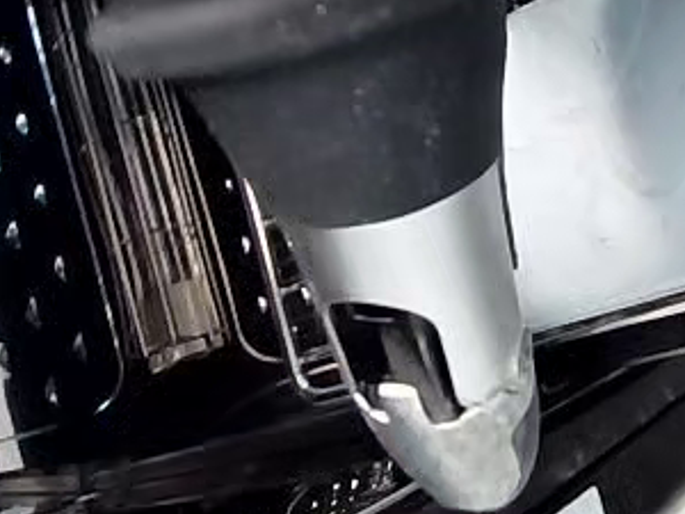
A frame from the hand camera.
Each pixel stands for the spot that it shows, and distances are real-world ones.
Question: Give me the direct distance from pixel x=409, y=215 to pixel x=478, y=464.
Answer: Best guess: 3.1 centimetres.

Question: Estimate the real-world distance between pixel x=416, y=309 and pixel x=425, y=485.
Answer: Approximately 2.6 centimetres.

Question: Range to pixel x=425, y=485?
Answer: It's about 8.1 centimetres away.

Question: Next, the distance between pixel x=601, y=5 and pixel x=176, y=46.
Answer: 12.4 centimetres or so.

